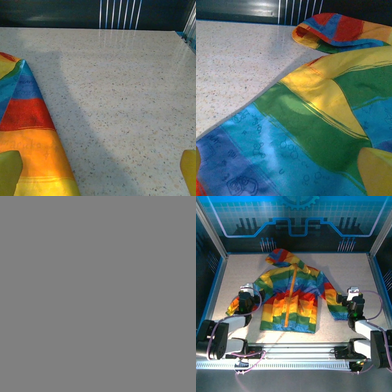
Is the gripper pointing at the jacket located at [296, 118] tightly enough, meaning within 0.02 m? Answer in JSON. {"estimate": false}
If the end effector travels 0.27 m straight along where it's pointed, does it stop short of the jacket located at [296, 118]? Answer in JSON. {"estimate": false}
